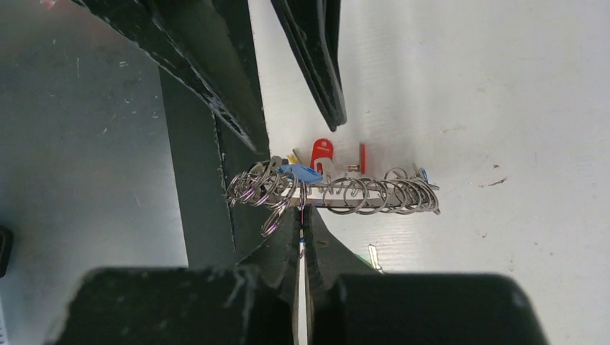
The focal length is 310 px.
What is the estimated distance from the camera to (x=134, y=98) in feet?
1.287

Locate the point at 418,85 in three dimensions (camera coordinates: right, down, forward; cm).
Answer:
(11.6, -9.3, 31.9)

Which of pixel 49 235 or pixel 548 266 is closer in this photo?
pixel 548 266

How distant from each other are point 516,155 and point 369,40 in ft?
0.616

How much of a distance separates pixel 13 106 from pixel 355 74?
18.86 inches

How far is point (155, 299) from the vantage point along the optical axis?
0.031m

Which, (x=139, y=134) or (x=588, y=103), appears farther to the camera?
(x=139, y=134)

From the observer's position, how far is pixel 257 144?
142 millimetres

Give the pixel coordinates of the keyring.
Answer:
[345, 194]

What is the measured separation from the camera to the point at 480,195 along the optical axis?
0.314 meters

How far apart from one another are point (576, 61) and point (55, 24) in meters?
0.606

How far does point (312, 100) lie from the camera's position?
0.344m

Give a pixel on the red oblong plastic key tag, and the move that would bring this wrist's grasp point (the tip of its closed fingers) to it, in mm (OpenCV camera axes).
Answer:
(323,152), offset (21, -42, 192)

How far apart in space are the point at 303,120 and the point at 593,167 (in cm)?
28.5

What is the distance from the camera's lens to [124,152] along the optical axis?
40.2cm

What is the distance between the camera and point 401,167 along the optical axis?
328 millimetres

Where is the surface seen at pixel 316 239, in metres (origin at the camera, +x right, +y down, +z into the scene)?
(0.003, 0.020, 0.099)

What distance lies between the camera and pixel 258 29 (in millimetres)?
352

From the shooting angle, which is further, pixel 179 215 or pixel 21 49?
pixel 21 49
